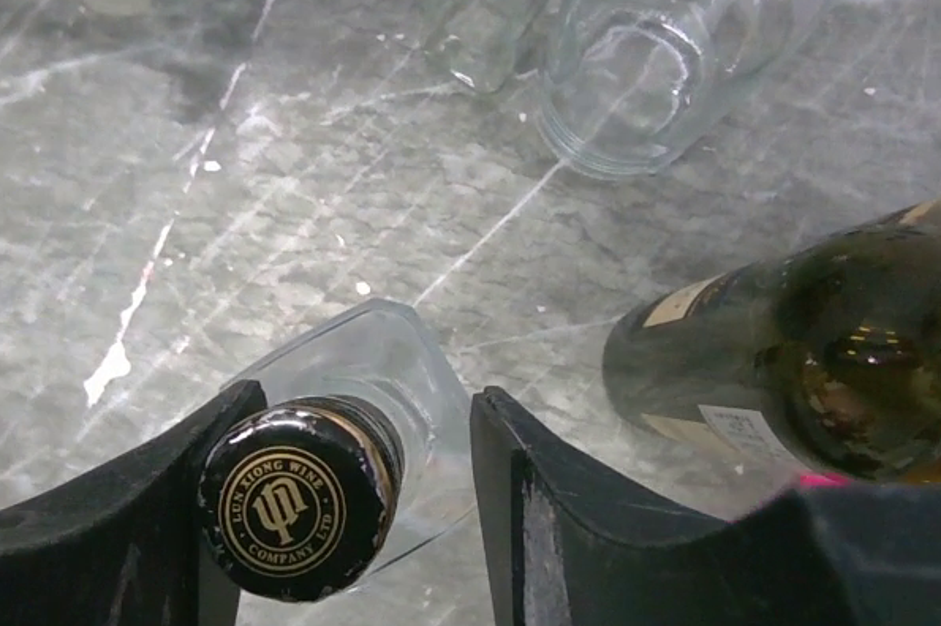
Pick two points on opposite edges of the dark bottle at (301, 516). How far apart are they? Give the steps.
Actual span ≈ 3.0 cm
Opposite edges: (301, 399), (301, 601)
Span in pixels = 601 − 399 = 202 px
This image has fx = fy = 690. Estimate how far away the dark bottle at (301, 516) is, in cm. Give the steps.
Depth = focal length × actual span ÷ span in pixels = 690 × 3.0 ÷ 202 = 10.2 cm
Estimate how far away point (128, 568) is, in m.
0.073
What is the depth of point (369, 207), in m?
0.386
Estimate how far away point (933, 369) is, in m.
0.158
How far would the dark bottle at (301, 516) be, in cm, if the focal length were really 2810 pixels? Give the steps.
Depth = focal length × actual span ÷ span in pixels = 2810 × 3.0 ÷ 202 = 41.7 cm
